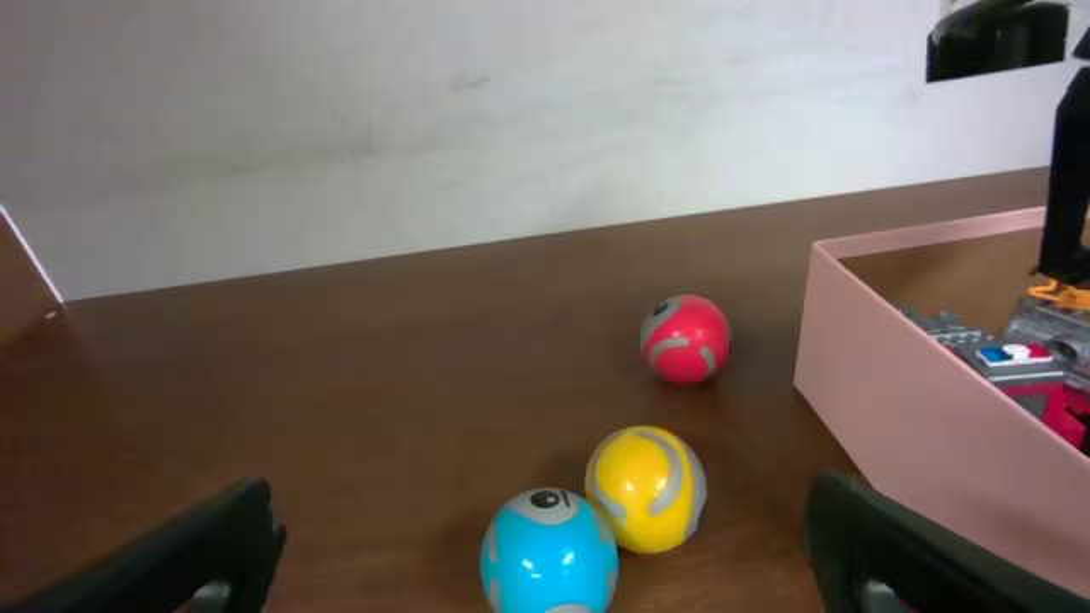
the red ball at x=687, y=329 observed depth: 35 cm
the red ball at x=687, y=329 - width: 6 cm
